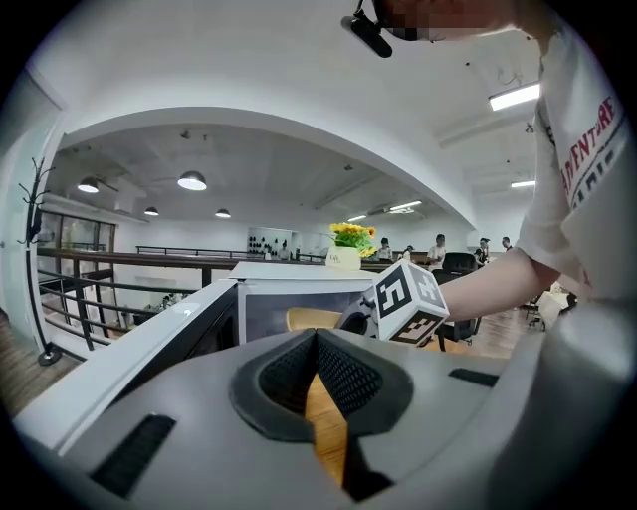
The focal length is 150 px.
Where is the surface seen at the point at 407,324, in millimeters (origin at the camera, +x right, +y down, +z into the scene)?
(92, 71, 133)

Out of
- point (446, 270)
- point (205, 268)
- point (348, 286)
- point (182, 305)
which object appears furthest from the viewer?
point (446, 270)

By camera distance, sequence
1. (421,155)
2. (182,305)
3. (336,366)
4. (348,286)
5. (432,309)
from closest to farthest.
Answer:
(336,366) → (182,305) → (432,309) → (348,286) → (421,155)

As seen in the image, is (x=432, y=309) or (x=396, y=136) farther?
(x=396, y=136)

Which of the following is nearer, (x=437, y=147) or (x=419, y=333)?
(x=419, y=333)

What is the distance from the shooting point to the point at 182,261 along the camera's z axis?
76.7 centimetres

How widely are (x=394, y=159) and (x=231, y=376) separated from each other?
2.022m

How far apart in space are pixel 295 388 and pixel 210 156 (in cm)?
391.9

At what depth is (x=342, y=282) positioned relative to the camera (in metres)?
0.320

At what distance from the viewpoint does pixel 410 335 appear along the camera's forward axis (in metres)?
0.142

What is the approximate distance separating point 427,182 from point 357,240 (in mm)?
2186

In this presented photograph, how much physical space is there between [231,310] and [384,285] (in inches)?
8.33

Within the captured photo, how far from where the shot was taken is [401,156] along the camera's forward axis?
4.966 ft

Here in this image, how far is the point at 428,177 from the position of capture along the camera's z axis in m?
1.794

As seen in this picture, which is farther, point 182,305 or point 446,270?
point 446,270

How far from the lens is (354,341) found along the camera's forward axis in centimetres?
8.5

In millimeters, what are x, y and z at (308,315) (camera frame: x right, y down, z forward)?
(-24, 139, 331)

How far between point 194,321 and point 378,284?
20.6 cm

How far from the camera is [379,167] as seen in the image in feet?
5.005

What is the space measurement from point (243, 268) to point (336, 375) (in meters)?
0.329

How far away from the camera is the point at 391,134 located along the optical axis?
4.787 feet

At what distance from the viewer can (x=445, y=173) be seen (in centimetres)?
211.8

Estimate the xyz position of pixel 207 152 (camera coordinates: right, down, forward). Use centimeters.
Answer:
(-226.7, -209.2, 230.8)
